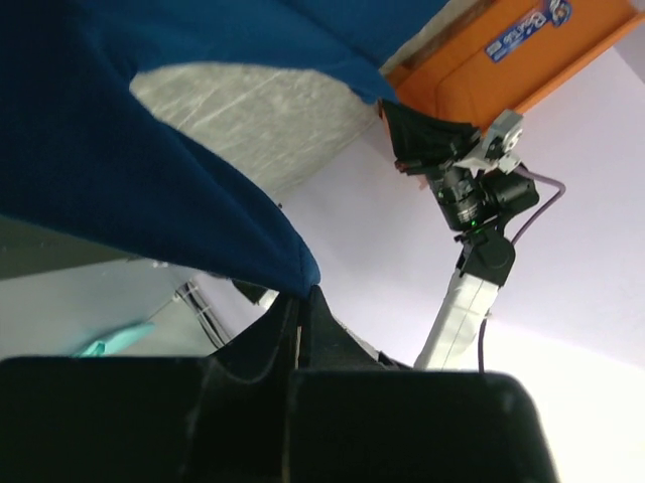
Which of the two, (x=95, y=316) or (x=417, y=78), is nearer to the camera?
(x=417, y=78)

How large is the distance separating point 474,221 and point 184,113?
0.394 metres

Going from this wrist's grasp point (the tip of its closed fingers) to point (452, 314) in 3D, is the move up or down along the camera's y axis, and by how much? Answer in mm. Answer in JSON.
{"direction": "down", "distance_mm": 81}

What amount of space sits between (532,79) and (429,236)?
0.374 metres

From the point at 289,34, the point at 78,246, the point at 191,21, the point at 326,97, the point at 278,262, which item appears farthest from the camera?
the point at 326,97

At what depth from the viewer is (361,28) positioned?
40.1 cm

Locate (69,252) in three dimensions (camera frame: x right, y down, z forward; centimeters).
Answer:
(-26.1, 0.8, 40.5)

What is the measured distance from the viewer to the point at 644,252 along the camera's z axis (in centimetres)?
76.1

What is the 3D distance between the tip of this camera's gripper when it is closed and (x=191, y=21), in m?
0.193

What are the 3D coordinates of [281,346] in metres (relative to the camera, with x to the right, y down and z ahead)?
(-0.009, 0.022, 0.086)

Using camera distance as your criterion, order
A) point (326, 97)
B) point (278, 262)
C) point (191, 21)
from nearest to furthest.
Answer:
point (278, 262) → point (191, 21) → point (326, 97)

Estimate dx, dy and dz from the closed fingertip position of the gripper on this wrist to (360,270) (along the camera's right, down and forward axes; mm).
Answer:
(93, 41, 733)

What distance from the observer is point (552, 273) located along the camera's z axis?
31.55 inches

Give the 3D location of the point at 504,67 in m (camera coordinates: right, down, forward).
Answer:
(0.257, -0.247, 0.548)

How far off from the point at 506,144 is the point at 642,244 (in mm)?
538

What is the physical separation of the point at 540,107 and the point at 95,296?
2.879ft

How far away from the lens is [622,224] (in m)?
0.765

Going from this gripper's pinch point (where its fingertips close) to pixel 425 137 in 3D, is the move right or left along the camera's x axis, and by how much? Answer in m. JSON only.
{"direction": "right", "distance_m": 0.139}

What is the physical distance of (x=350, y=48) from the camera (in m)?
0.400

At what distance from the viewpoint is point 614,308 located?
783 millimetres

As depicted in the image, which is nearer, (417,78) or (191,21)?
(191,21)

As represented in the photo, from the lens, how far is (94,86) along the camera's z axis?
0.165 meters

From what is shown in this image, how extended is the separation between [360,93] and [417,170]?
13.3 cm

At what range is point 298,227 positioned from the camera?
2.974ft

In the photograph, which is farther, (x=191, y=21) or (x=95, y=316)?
(x=95, y=316)

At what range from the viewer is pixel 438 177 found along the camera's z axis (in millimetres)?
514

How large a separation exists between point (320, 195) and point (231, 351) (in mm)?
816
